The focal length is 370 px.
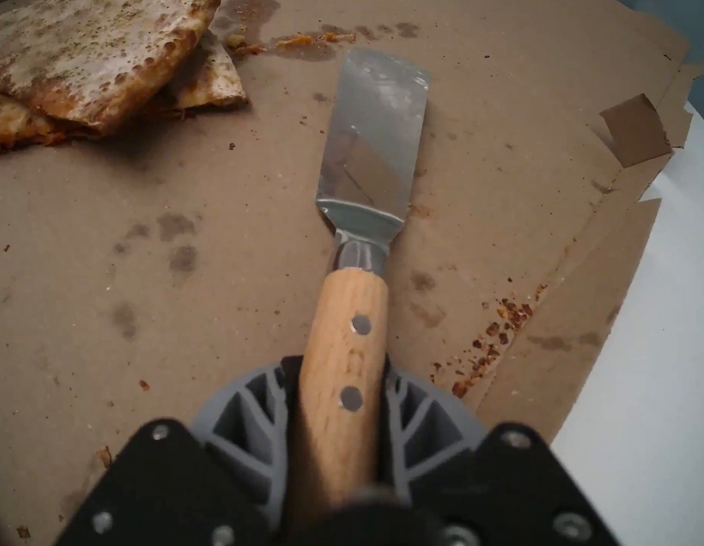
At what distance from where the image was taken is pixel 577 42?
0.38m

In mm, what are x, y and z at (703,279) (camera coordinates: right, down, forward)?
(253, 6, 231)

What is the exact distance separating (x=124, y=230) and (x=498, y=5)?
457mm

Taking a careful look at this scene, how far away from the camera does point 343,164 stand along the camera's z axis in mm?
170

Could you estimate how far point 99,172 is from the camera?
0.494ft

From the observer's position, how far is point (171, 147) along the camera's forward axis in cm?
16.7

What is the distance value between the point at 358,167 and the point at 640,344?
6.92 inches

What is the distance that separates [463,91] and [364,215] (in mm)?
162

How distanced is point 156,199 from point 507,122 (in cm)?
22.8

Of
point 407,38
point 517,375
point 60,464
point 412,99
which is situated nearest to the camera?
point 60,464

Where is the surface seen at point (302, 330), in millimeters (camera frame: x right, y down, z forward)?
(-18, 22, 139)

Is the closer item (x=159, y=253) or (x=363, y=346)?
(x=363, y=346)

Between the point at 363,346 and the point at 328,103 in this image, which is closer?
the point at 363,346

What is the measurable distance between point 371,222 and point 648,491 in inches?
6.95

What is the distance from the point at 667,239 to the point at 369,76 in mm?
236

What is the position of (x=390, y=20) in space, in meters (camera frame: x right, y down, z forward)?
(0.033, -0.212, 0.290)

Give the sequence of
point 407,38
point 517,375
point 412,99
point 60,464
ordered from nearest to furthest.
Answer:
point 60,464 < point 517,375 < point 412,99 < point 407,38

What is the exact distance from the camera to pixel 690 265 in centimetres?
23.4

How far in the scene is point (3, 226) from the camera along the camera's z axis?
127mm

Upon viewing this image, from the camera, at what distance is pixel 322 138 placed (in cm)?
19.5

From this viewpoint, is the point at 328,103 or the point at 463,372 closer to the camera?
the point at 463,372

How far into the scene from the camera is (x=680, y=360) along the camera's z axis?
0.19 metres

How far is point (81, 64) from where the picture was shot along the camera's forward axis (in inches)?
5.65
